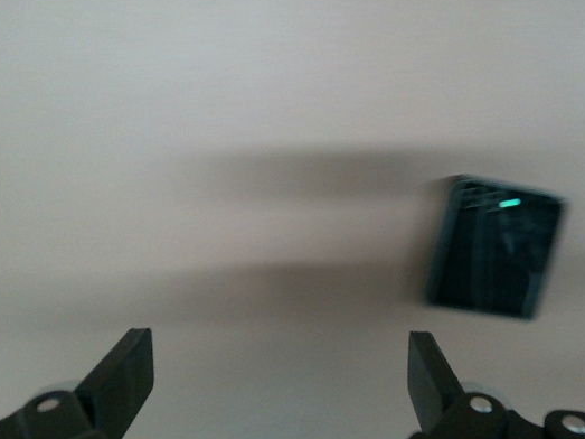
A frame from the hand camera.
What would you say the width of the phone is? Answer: 7.0 cm
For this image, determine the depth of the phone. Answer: 25.3 cm
